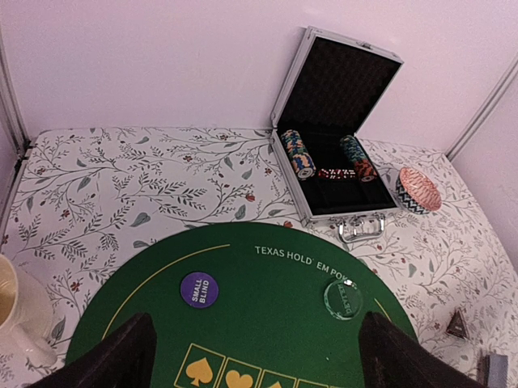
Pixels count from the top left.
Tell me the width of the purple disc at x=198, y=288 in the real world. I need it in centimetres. about 5cm
